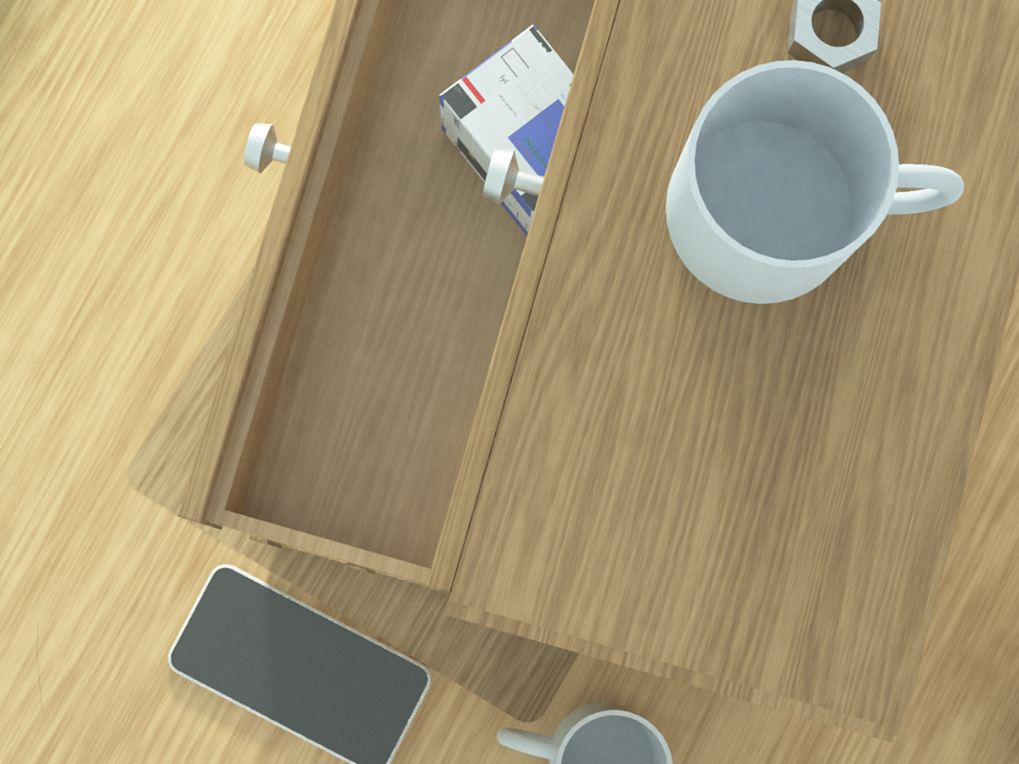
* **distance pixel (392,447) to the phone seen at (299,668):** 235 millimeters
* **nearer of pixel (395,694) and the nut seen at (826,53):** The nut seen at (826,53)
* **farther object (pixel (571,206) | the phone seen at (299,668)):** The phone seen at (299,668)
